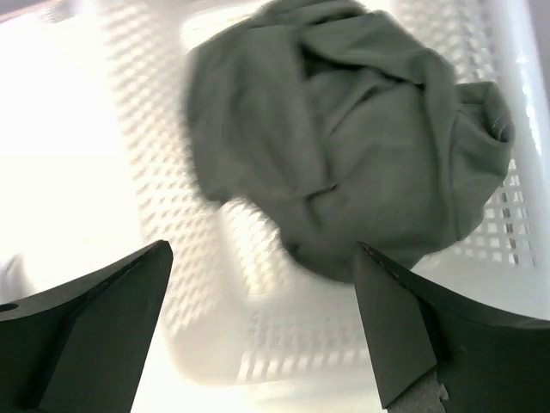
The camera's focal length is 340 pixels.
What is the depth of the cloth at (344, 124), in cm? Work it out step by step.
True size ≈ 17.0 cm
Edge pixels: (278, 226), (405, 32)
Size in the image = √((405 - 278)² + (226 - 32)²) = 232 px
Depth = focal length × true size / size in the image = 340 × 17.0 / 232 = 24.9 cm
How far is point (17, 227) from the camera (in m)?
0.352
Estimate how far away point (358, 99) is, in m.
0.242
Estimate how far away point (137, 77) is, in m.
0.235
